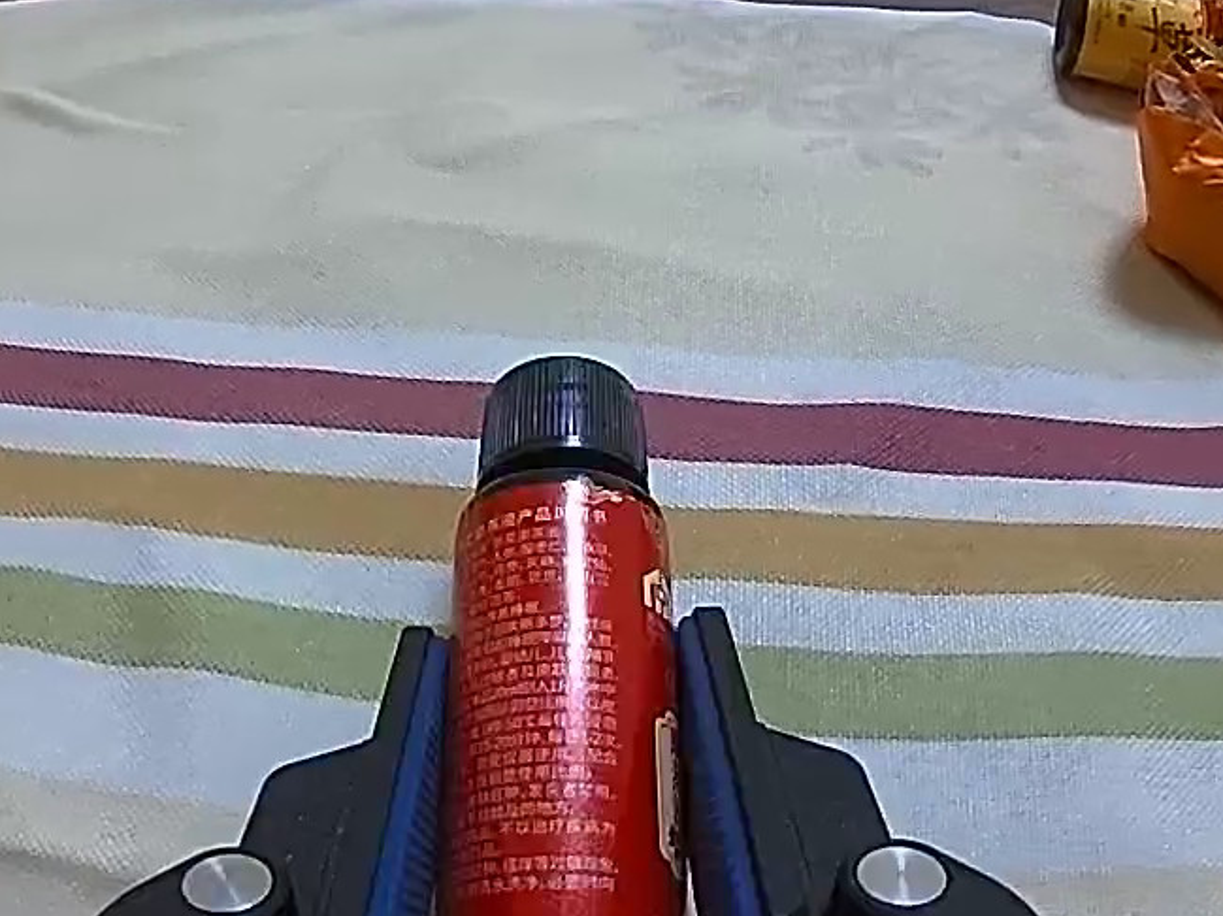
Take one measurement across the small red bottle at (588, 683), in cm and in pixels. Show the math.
Physical span ≈ 2.2 cm
Opposite edges: (447, 683), (675, 683)
Apparent span = 675 − 447 = 228 px
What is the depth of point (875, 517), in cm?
14.9
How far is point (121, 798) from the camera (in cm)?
12.2
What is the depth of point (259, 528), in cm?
15.0
